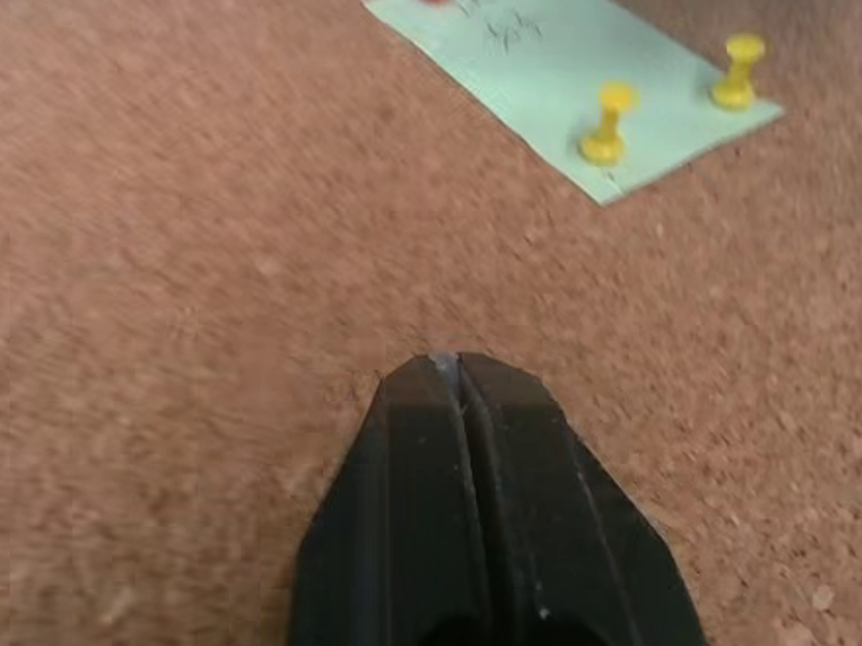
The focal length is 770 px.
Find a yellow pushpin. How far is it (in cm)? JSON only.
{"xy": [602, 145], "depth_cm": 13.5}
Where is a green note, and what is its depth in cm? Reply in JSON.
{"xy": [527, 38], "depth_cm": 16.2}
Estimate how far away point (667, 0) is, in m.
0.175
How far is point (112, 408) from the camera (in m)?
0.102
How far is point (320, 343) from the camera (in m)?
0.110
